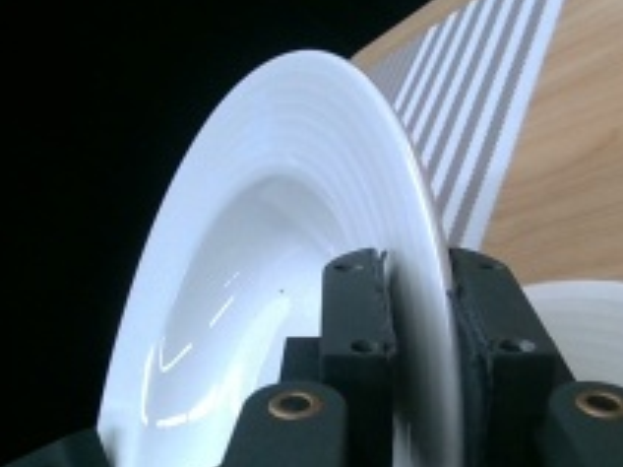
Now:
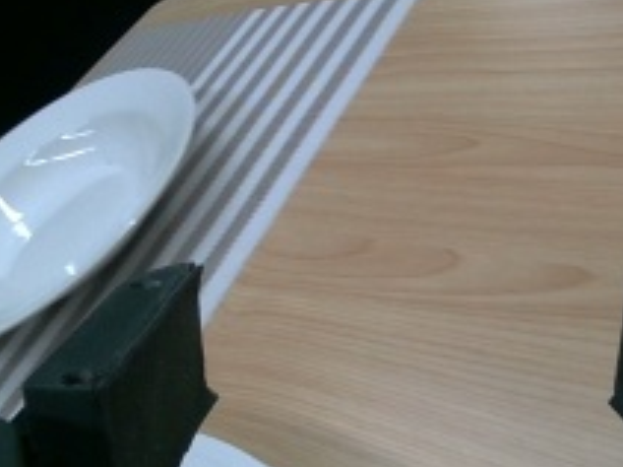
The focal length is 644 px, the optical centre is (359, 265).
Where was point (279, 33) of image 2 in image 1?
[459, 32]
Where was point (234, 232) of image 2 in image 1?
[475, 185]
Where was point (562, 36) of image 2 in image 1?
out of view
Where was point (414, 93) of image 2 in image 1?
[614, 2]
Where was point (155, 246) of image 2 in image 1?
hidden
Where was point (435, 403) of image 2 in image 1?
out of view
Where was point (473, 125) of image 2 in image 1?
out of view
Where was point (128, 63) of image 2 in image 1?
hidden
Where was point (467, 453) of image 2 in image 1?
out of view
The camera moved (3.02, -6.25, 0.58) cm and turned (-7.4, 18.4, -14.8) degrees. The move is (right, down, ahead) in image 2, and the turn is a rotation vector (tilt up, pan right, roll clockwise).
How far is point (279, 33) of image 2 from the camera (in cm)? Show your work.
Same point in image 1: (459, 32)
Lens distortion: small
Without the rotation = (459, 32) rotated by (7.4, -18.4, 14.8) degrees = (322, -55)
Shift in y = -55 - 33 = -88 px
Pixels from centre = -55 - 265 = -320 px
Depth = (focal length · move down - pixels from centre · move ahead) / shift = (644 · (-6.25) - (-320) · 0.58) / (-88) = (-4025 - (-185.6)) / (-88) = -3839.4 / (-88) = 43.6 cm
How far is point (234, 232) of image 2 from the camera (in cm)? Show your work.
Same point in image 1: (475, 185)
Lens distortion: small
Without the rotation = (475, 185) rotated by (7.4, -18.4, 14.8) degrees = (296, 106)
Shift in y = 106 - 232 = -126 px
Pixels from centre = 106 - 265 = -159 px
Depth = (focal length · move down - pixels from centre · move ahead) / shift = (644 · (-6.25) - (-159) · 0.58) / (-126) = (-4025 - (-92.22)) / (-126) = -3932.78 / (-126) = 31.2 cm
